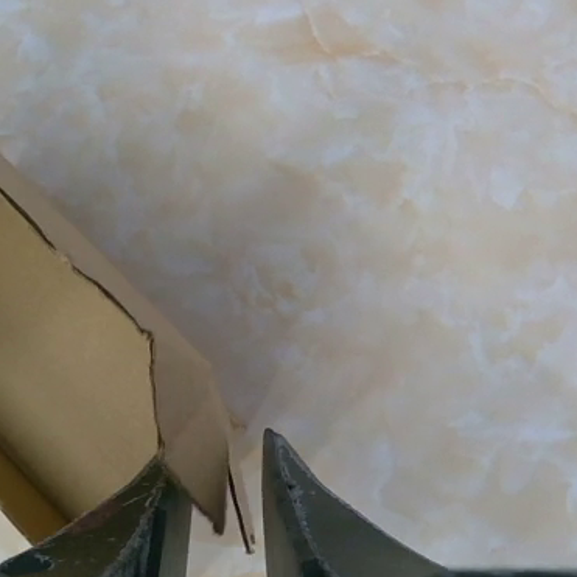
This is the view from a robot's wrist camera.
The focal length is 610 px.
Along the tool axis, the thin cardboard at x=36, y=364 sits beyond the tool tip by 11.1 cm.
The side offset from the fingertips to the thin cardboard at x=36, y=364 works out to 9.6 cm to the left.
